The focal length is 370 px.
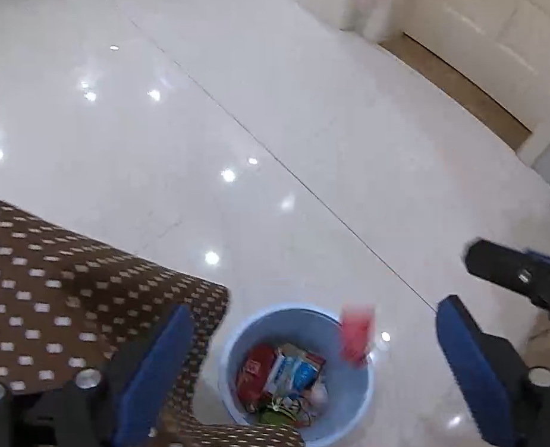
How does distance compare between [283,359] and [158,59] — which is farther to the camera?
[158,59]

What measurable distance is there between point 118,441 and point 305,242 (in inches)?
34.96

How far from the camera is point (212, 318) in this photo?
29.0 centimetres

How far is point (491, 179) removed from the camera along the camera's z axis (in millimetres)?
1132

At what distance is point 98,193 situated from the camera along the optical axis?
0.95m

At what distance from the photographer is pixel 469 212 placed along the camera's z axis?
41.25 inches

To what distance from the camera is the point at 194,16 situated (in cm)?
142.3

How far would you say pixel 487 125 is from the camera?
127.8cm

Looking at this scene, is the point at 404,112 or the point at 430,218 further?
the point at 404,112

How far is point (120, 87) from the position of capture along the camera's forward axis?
1.16 metres

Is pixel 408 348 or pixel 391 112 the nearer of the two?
pixel 408 348

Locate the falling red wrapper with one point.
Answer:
(358,334)

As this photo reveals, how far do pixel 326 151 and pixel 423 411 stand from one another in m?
0.79

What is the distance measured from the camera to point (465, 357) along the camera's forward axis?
0.284 feet

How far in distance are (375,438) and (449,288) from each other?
45.3 cm

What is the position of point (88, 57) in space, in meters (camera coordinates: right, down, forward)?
(-0.770, -0.651, 1.236)

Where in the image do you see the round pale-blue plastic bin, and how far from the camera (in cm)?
[361, 403], 53.0 cm

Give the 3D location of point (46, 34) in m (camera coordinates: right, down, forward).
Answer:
(-1.109, -0.861, 1.317)

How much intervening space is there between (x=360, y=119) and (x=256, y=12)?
777 mm
